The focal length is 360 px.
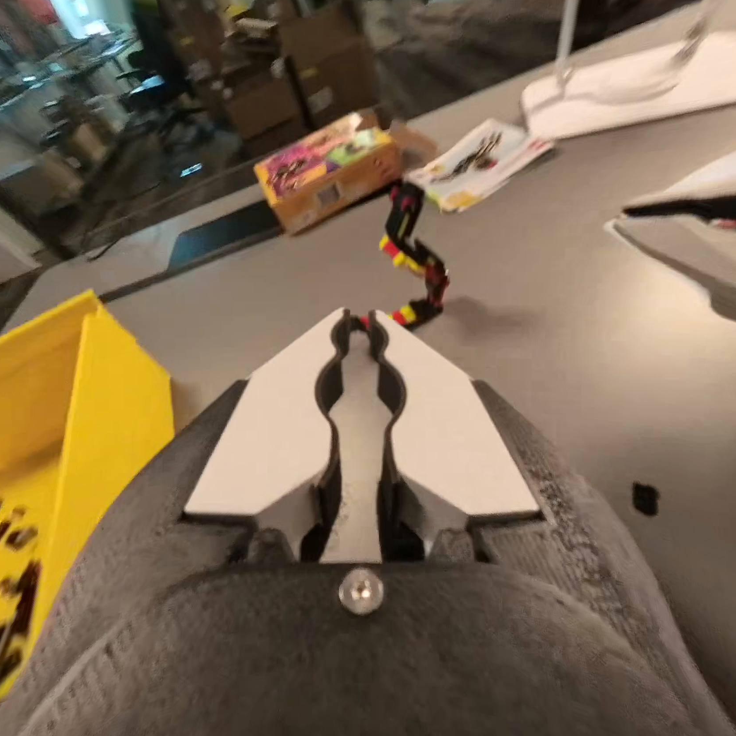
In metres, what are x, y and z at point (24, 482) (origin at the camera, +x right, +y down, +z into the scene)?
(-0.302, 0.099, 0.316)

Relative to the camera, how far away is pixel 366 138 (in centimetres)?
41.0

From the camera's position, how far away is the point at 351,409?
0.265 meters

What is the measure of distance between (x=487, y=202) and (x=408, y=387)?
1.091ft

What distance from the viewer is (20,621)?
24.1 centimetres

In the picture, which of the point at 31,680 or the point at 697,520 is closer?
the point at 31,680

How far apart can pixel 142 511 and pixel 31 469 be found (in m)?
0.374

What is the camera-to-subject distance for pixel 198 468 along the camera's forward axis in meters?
0.073

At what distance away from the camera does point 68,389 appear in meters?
0.310

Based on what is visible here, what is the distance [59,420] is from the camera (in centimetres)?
32.5

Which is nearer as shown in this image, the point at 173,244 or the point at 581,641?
the point at 581,641

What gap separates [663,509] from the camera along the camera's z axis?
0.180 m

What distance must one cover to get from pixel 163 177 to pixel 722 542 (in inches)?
148.26

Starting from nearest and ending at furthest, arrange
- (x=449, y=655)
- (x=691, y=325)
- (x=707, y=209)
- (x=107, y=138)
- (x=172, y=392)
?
(x=449, y=655)
(x=707, y=209)
(x=691, y=325)
(x=172, y=392)
(x=107, y=138)

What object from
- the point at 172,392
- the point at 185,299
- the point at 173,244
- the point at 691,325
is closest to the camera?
the point at 691,325

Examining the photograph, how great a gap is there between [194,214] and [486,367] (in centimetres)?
52.7

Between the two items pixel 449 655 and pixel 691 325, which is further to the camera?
pixel 691 325

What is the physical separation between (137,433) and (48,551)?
106 mm

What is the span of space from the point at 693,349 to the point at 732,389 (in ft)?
0.096

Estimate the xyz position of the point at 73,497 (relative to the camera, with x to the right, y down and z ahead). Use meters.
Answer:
(-0.138, 0.060, 0.169)

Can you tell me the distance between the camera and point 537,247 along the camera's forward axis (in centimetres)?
30.2

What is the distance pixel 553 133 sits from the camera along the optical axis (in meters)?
0.384

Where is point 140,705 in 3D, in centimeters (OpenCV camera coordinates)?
(-2.6, 3.8, 4.2)
